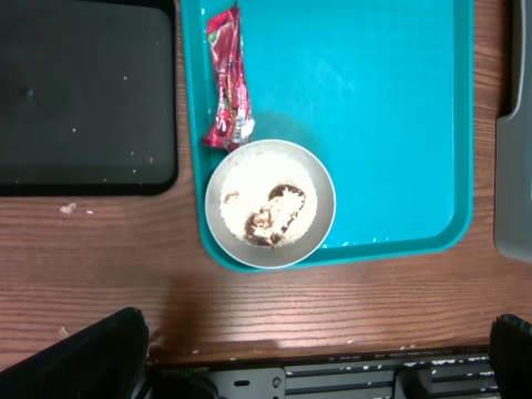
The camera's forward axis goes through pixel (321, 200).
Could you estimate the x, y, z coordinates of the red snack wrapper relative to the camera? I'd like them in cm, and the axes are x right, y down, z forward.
(-8.3, -6.1, 32.7)
